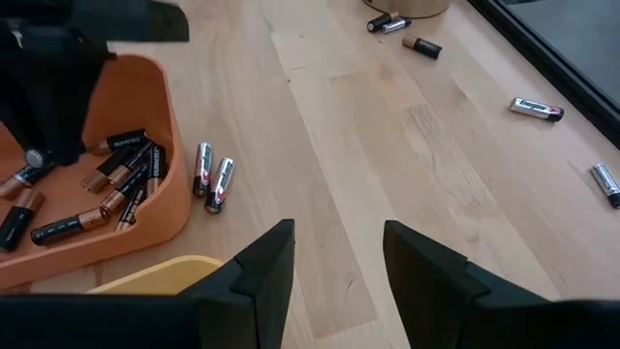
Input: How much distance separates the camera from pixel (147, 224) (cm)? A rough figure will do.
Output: 21
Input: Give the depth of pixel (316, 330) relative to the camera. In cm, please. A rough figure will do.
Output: 22
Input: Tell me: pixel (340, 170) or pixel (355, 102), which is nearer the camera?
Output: pixel (340, 170)
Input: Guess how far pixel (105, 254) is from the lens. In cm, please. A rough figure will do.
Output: 22
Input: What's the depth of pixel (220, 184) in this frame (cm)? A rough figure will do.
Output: 26
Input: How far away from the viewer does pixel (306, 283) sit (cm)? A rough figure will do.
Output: 23
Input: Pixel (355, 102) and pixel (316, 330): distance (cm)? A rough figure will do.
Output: 23
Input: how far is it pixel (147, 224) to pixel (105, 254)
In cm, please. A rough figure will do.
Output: 5
